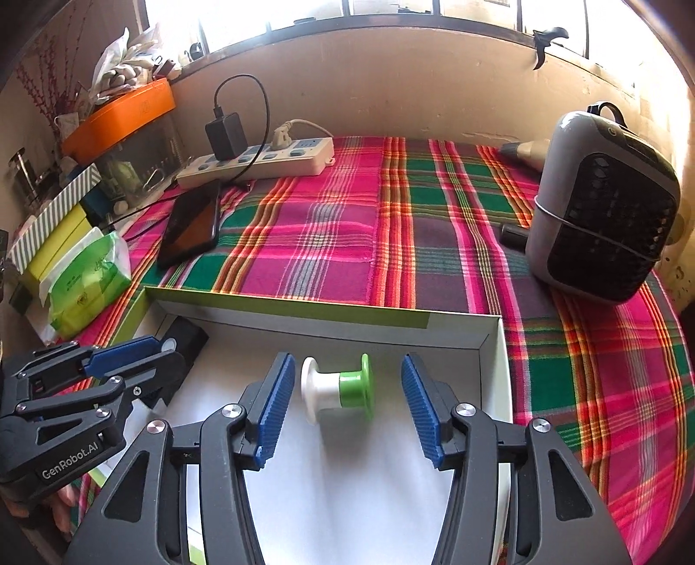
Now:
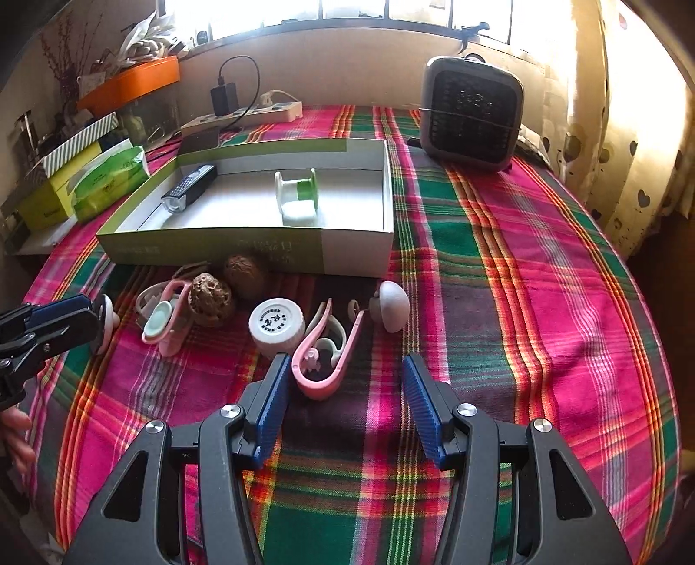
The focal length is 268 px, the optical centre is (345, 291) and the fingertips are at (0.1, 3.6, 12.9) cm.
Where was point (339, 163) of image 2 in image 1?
[411, 338]
